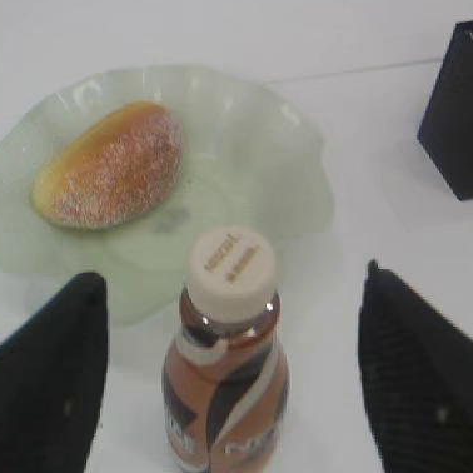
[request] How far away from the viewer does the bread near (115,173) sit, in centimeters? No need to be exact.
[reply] 38 cm
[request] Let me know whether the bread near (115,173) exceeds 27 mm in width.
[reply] Yes
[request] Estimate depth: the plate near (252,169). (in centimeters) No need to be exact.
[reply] 44 cm
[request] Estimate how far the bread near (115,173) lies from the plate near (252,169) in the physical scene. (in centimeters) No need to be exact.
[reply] 11 cm
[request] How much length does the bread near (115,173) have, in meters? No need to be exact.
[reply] 0.11 m
